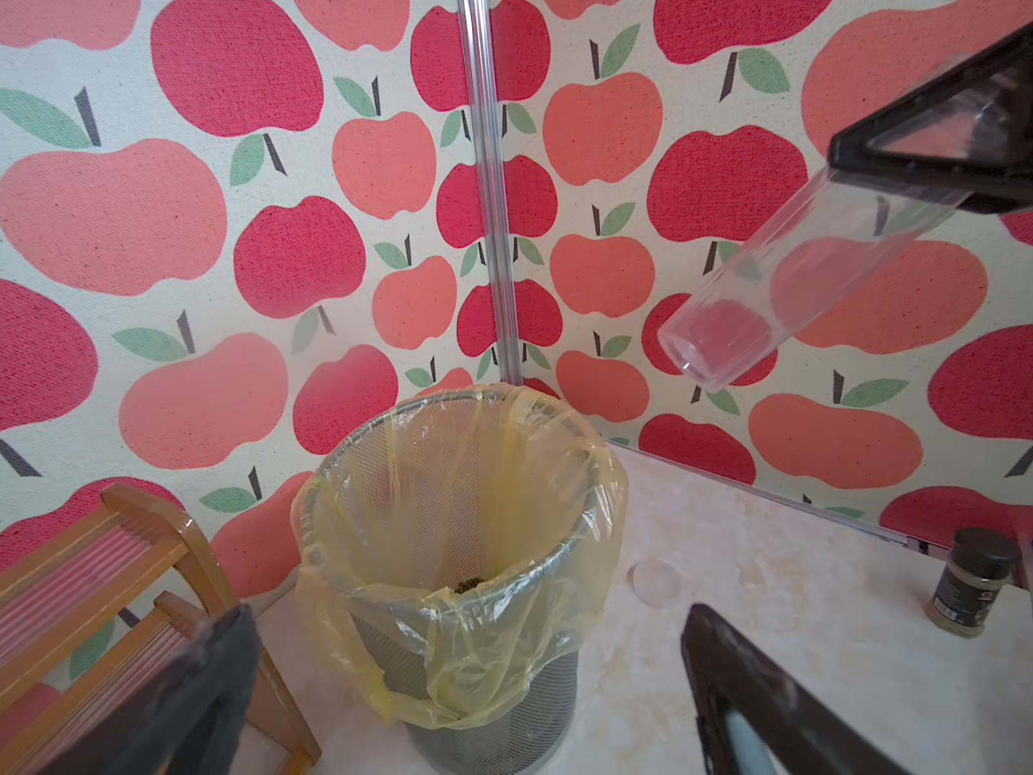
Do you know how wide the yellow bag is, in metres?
0.247 m
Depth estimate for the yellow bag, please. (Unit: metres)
0.476 m
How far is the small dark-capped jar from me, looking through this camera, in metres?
0.399 m
